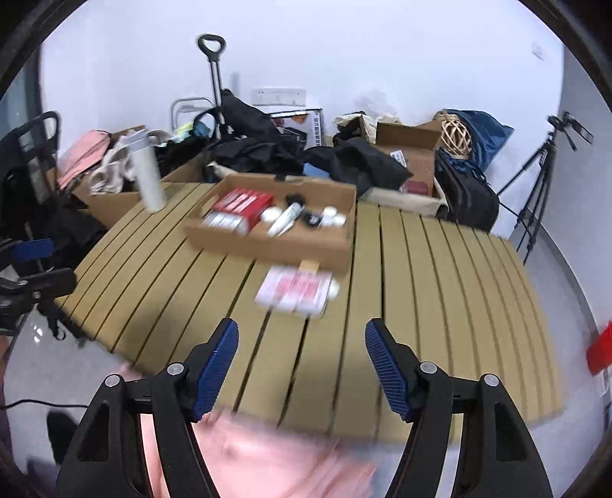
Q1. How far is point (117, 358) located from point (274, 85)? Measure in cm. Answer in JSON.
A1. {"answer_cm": 110.6}

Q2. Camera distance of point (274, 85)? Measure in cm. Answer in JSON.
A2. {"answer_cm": 83.6}

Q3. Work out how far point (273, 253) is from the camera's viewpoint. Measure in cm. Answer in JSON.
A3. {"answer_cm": 39.8}

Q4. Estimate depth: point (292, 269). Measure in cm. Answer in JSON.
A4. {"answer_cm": 40.6}

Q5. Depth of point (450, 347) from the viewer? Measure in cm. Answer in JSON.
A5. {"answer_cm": 30.2}

